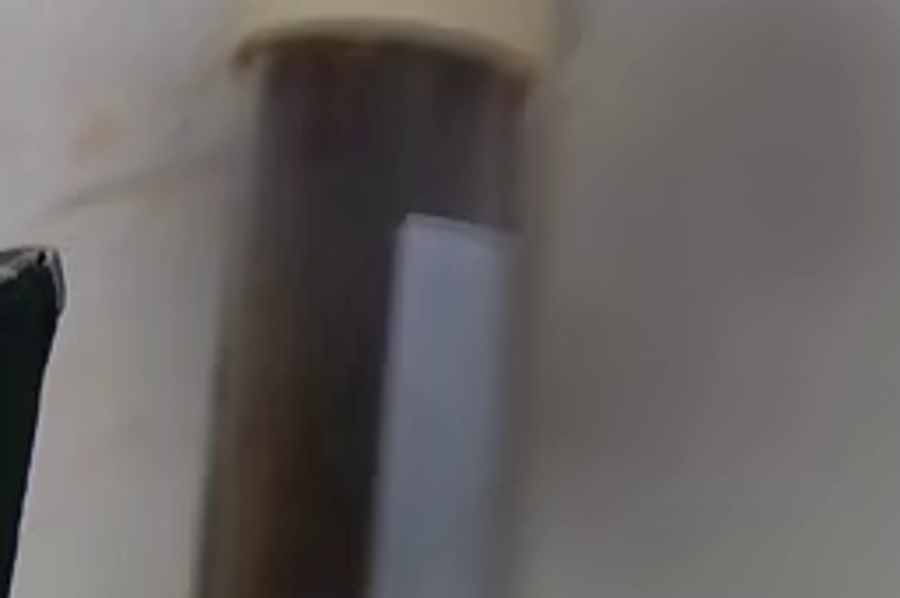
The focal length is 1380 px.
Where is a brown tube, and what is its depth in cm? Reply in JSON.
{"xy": [365, 596], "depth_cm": 13.2}
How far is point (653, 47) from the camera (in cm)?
16.6
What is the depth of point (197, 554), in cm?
15.3
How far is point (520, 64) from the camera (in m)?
0.148
